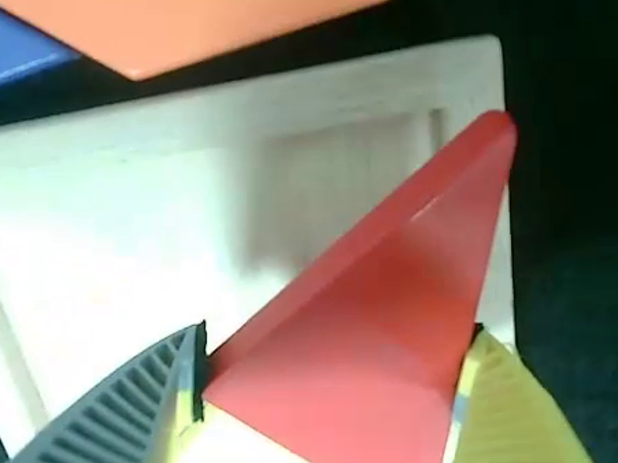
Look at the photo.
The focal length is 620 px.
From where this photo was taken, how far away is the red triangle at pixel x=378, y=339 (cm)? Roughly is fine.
Somewhere near 11 cm.

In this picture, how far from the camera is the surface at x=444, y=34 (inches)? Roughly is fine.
5 in, roughly.

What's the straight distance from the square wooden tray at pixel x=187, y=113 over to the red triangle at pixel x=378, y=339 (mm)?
Roughly 56 mm.

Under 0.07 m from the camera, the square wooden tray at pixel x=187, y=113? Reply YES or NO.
NO

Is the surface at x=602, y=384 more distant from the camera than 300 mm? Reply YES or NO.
NO

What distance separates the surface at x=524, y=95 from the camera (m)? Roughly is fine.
Maybe 0.12 m.

